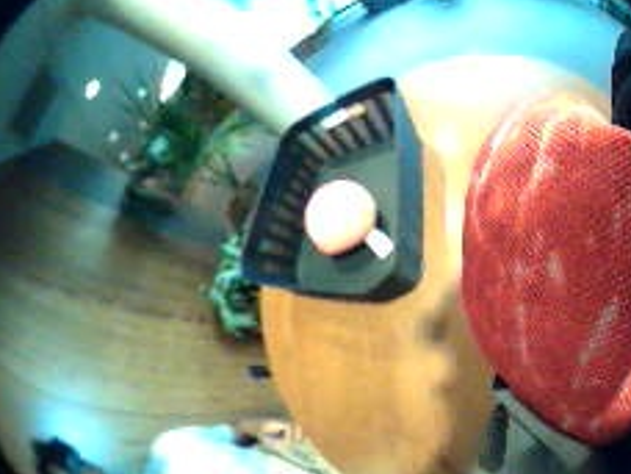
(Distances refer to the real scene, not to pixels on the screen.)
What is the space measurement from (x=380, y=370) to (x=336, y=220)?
0.784 ft

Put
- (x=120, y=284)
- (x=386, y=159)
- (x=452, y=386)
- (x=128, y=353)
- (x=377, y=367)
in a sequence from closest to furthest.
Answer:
(x=452, y=386) < (x=377, y=367) < (x=386, y=159) < (x=128, y=353) < (x=120, y=284)

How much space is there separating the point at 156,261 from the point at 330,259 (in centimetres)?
167.8

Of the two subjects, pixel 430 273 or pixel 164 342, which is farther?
pixel 164 342

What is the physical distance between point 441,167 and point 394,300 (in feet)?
0.773

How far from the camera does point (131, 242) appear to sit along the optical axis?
57.02 inches

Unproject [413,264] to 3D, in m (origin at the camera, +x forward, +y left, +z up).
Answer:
(0.277, -0.132, -0.038)

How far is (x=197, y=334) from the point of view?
104.0 cm

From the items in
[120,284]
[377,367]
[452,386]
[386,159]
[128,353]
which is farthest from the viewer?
[120,284]

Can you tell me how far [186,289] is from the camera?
4.547 feet

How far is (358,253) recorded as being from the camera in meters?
0.383

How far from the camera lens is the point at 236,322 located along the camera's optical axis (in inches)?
42.52

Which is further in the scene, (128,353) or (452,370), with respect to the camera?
(128,353)

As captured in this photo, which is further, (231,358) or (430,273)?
(231,358)

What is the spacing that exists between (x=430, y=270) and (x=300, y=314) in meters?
0.263

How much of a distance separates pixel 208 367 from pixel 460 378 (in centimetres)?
105.4

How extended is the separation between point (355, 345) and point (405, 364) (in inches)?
3.44

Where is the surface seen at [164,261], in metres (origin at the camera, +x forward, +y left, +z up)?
(1.543, 1.256, -0.233)

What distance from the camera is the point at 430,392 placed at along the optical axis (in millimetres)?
227

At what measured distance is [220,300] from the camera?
107.0 centimetres

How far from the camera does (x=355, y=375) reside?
12.07 inches

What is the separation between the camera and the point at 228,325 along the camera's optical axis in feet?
3.544

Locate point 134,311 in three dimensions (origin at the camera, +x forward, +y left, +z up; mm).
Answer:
(865, 940, -422)
